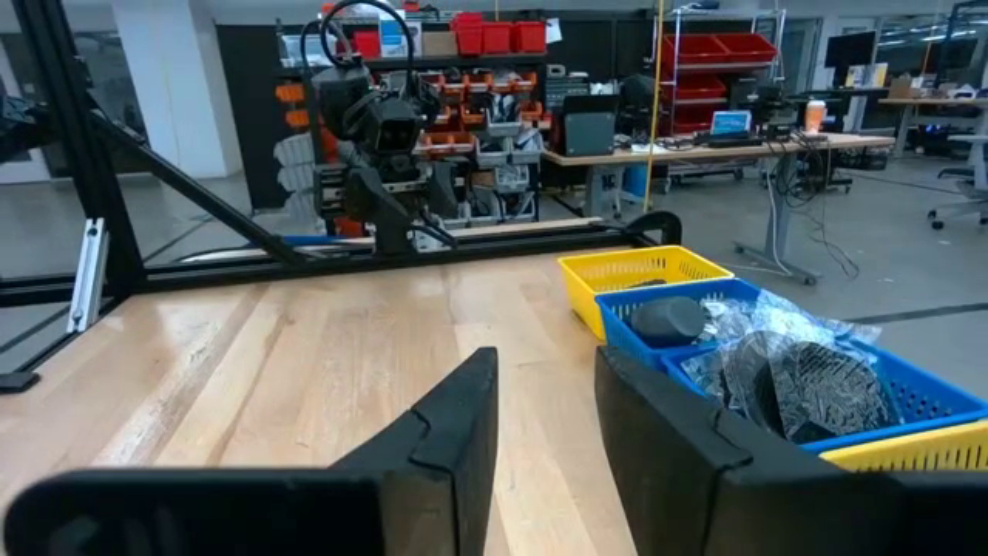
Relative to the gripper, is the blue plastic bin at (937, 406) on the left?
No.
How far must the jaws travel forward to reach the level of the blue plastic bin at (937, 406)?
About 16.4 centimeters.
